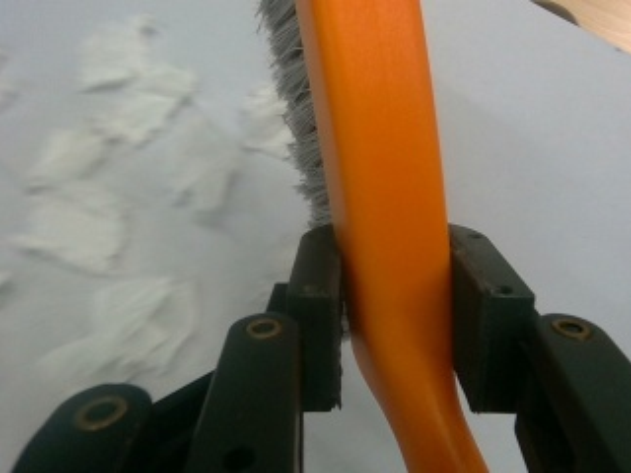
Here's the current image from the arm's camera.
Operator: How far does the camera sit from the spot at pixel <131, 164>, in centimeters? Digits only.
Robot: 23.2
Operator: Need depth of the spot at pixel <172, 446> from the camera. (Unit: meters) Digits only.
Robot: 0.064
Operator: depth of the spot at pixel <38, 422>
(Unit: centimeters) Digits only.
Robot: 18.5
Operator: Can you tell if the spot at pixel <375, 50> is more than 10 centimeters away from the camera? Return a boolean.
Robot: false
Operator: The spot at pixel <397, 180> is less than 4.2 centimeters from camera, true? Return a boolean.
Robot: false
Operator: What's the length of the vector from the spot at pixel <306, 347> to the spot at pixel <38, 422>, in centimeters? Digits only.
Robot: 16.7
